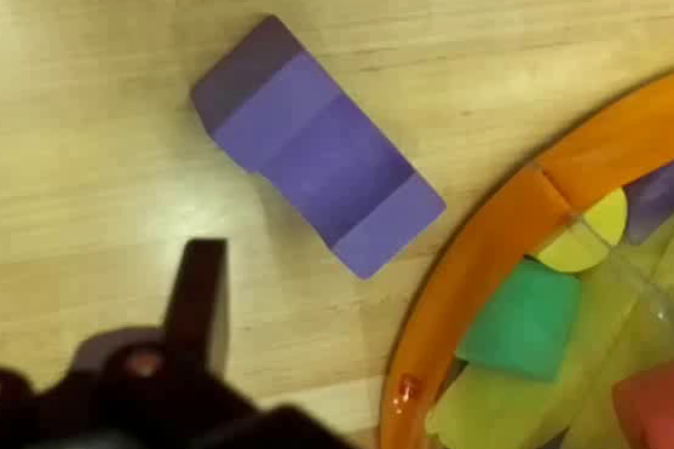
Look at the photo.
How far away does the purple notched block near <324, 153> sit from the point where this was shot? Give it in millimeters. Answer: ~276 mm
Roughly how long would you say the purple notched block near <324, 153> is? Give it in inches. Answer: ~3.4 in
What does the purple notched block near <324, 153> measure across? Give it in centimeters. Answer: ~3.5 cm
